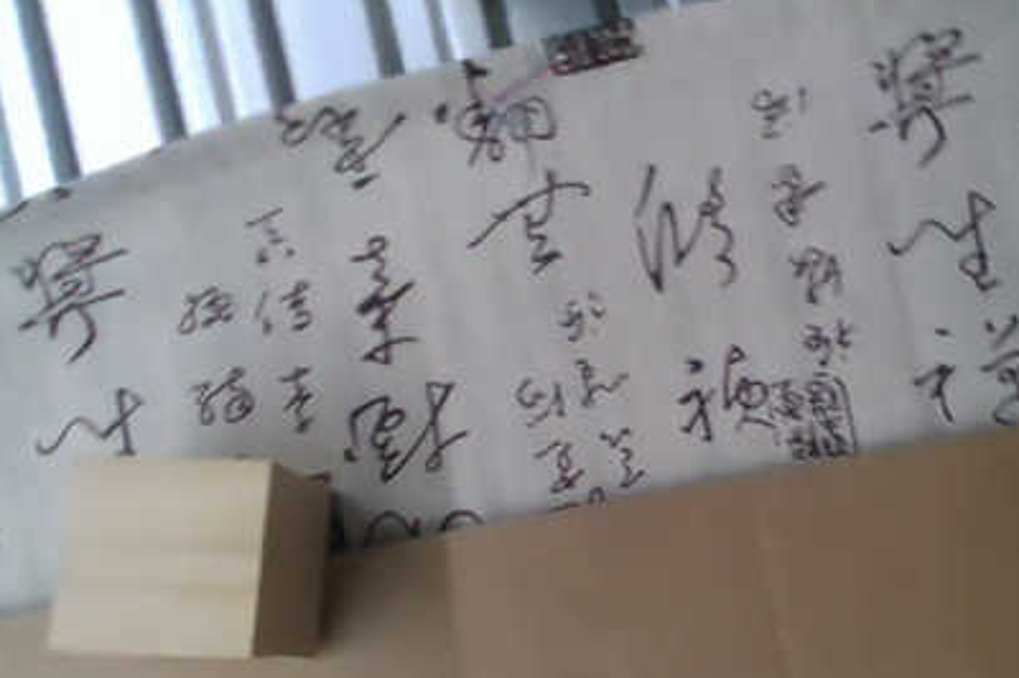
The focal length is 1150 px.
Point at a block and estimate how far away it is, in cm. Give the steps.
Location: (192, 567)
Opposite edges: (63, 551), (325, 563)
Size in pixels = √((325 − 63)² + (563 − 551)²) = 262 px
Real size ≈ 7.9 cm
Depth = focal length × real size ÷ size in pixels = 1150 × 7.9 ÷ 262 = 34.7 cm
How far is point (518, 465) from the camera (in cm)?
40.7
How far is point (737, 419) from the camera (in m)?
0.41
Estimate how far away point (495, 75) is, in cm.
39.1
